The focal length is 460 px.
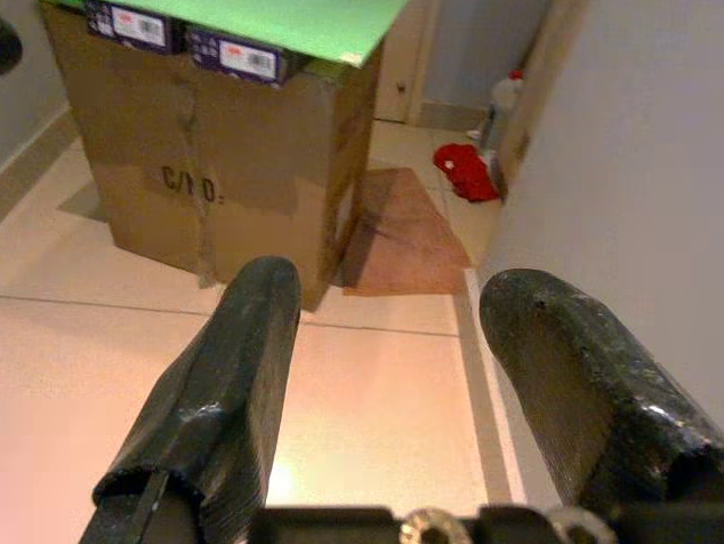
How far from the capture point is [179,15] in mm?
580

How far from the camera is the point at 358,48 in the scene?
1.955 feet

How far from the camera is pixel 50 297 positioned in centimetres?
93.2

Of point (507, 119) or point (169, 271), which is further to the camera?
point (507, 119)

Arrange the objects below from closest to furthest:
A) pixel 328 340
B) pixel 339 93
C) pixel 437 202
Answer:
pixel 339 93
pixel 328 340
pixel 437 202

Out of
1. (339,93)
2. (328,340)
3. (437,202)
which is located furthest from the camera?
(437,202)

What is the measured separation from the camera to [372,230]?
1.16 metres

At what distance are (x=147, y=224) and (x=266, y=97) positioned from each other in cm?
43.8

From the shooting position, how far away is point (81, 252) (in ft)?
3.36

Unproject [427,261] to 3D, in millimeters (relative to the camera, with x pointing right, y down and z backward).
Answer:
(155, -26, -1103)

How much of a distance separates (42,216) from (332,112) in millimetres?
838

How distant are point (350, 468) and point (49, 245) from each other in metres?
0.82

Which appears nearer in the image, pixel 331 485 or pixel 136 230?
pixel 331 485

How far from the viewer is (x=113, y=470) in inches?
2.35

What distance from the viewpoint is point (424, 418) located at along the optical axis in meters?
0.85

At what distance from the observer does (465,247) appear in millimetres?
1157

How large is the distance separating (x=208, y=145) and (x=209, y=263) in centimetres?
27.8

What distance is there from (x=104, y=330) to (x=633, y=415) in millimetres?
989

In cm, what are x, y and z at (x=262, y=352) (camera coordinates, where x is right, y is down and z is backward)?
(-1.4, 1.2, -6.7)

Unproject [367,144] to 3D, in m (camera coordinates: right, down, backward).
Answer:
(0.010, -0.268, -0.970)

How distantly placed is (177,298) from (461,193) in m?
0.79

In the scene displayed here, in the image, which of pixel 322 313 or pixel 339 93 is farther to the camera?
pixel 322 313

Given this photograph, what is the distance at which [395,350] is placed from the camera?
0.94 m
